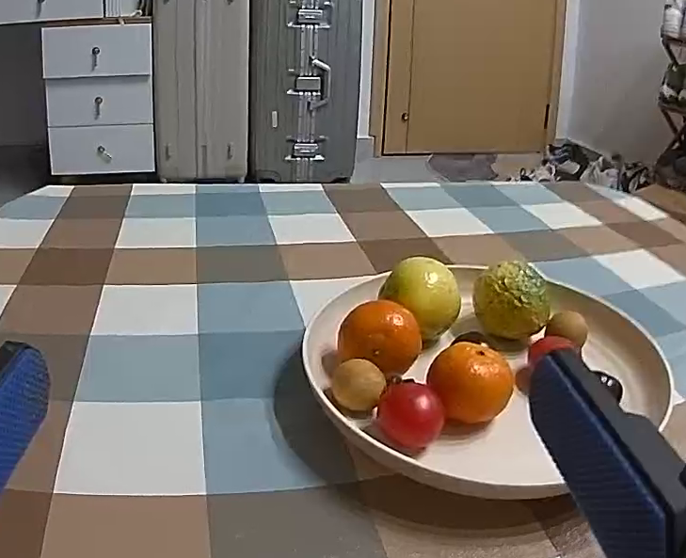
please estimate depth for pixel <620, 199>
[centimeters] 62.9
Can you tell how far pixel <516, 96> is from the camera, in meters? 2.639
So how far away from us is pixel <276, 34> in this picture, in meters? 1.675
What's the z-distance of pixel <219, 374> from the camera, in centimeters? 30.8
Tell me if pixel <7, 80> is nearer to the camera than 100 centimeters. No
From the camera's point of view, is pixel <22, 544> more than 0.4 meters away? No
